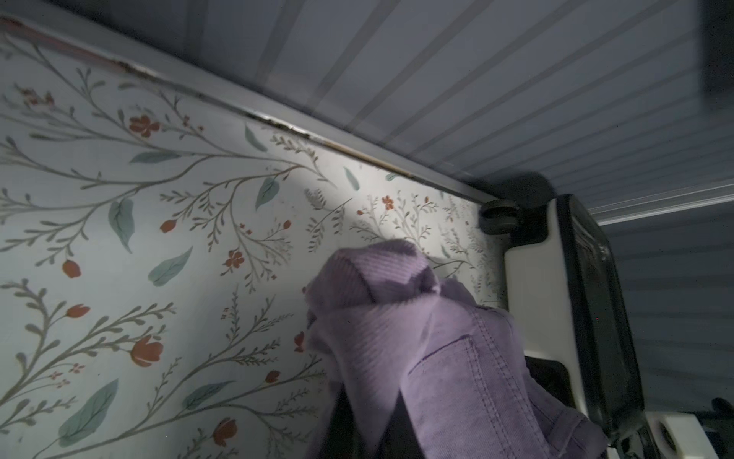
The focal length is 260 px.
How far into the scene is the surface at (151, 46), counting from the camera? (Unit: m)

0.218 metres.

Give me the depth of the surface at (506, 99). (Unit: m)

0.291 metres.

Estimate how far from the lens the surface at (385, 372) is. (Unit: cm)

6.9 centimetres.

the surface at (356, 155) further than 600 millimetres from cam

Nope.

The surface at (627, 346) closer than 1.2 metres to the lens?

Yep.

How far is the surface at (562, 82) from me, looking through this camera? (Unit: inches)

10.7 inches.

